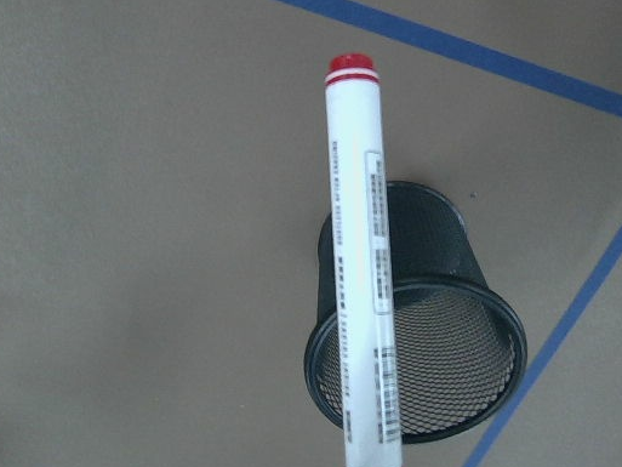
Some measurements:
What's the depth to the surface at x=100, y=52?
A) 98.9 centimetres B) 51.6 centimetres C) 14.1 centimetres D) 27.0 centimetres
-> D) 27.0 centimetres
What depth does the camera see the surface at x=109, y=144 at?
A) 29.3 centimetres B) 49.7 centimetres C) 84.4 centimetres
-> A) 29.3 centimetres
Is the surface at x=46, y=239 nearer than 10 centimetres to the camera or not?
A) Yes B) No
-> B) No
Estimate the distance from the camera to the surface at x=119, y=101.
A) 17.5 centimetres B) 6.8 centimetres C) 28.1 centimetres D) 10.9 centimetres
-> C) 28.1 centimetres
Distance of the surface at x=292, y=263 from the lens?
A) 71.0 centimetres B) 32.9 centimetres
-> B) 32.9 centimetres
The surface at x=137, y=443 vs the surface at x=29, y=49: is the first one farther from the camera?
A) No B) Yes
-> B) Yes
